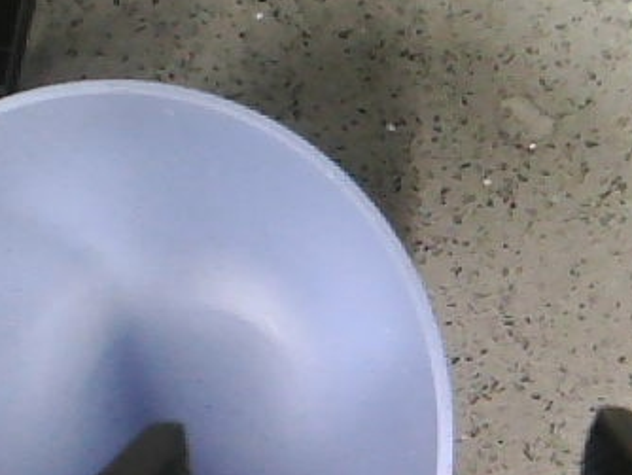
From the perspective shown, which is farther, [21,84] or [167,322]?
[21,84]

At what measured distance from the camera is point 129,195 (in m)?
0.239

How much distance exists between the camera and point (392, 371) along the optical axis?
21.1 cm

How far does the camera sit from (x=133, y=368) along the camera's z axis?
260 millimetres

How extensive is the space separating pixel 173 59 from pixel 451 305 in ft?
0.368

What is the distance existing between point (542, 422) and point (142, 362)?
4.34 inches

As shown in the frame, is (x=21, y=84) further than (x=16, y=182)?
Yes

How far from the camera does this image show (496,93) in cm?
26.6

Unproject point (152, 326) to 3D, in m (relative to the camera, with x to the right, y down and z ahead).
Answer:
(-0.045, 0.025, 0.261)

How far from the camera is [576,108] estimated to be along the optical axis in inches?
10.27

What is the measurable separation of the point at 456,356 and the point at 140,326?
88mm

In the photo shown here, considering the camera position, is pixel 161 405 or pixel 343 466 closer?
pixel 343 466

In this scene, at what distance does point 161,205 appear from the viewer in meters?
0.240

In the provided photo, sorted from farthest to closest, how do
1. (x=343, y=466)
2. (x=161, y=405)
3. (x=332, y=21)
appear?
(x=332, y=21) > (x=161, y=405) > (x=343, y=466)

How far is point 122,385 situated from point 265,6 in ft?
0.390

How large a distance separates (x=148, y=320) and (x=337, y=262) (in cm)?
7.0

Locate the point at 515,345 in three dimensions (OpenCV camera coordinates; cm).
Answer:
(5.5, 3.0, 25.1)

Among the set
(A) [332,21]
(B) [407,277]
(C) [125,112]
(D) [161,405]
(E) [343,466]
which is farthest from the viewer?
(A) [332,21]

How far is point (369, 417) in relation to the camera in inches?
8.99

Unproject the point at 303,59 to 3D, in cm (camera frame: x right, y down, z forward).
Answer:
(-0.4, -5.3, 27.8)

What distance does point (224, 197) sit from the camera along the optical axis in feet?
0.756

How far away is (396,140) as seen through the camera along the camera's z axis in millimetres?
268

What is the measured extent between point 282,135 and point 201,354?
0.085m
